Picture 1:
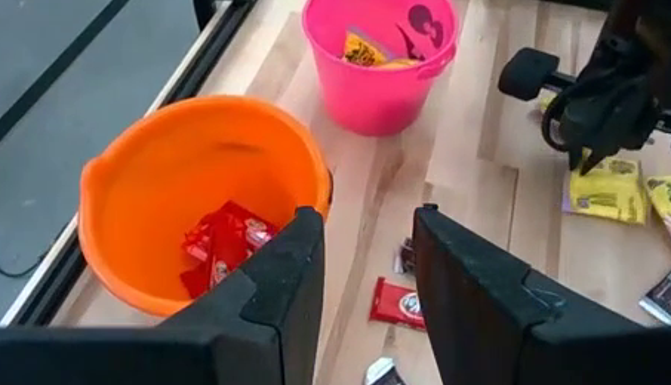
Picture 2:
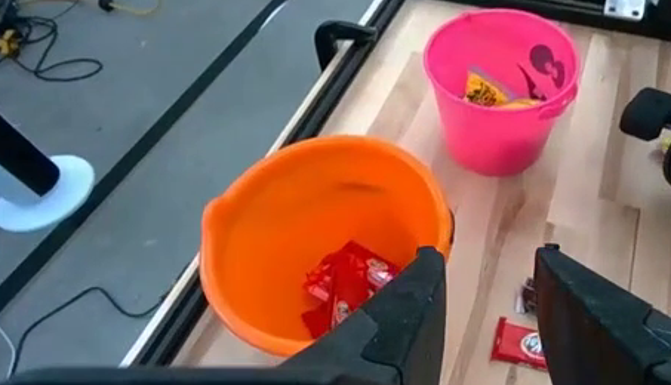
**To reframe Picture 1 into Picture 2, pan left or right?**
left

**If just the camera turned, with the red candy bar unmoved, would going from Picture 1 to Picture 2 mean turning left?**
yes

